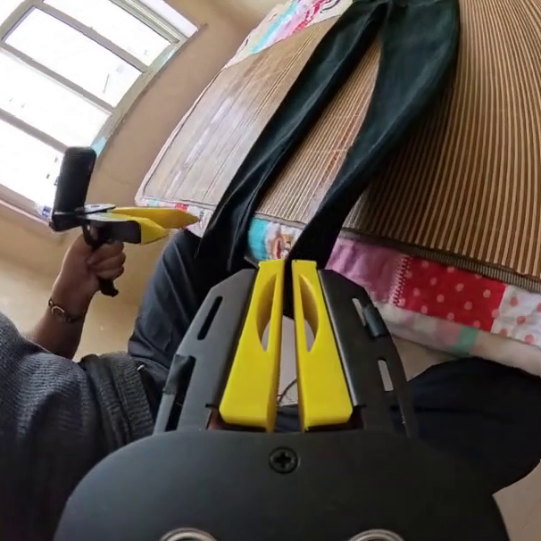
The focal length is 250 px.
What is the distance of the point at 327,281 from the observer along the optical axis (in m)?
0.102

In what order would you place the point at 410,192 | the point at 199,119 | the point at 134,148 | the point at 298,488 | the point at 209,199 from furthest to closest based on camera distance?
the point at 134,148 → the point at 199,119 → the point at 209,199 → the point at 410,192 → the point at 298,488

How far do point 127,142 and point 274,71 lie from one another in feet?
3.358

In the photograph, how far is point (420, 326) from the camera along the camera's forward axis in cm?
20.1

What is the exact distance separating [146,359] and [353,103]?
0.556 metres

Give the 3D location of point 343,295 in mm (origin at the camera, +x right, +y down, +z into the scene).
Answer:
(28, 10, 95)

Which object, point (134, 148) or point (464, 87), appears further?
point (134, 148)

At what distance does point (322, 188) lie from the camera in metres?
0.307

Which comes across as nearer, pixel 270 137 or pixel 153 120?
pixel 270 137

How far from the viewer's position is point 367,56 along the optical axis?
354mm

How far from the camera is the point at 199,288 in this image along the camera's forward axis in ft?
1.506

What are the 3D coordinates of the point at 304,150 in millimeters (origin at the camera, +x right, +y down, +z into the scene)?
(52, -186, 361)

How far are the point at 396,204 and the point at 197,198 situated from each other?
436mm

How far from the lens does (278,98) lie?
49.4cm

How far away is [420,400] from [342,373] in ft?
0.628

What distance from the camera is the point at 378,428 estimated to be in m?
0.053

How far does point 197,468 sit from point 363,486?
0.035 m

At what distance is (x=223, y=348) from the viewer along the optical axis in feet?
0.251

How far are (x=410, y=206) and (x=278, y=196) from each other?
19.1cm

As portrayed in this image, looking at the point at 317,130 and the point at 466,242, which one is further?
the point at 317,130

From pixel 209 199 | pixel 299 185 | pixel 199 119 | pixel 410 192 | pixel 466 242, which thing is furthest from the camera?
pixel 199 119

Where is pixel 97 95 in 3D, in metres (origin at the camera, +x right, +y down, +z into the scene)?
(-1.072, -1.061, 1.092)

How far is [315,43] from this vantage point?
50.1 cm
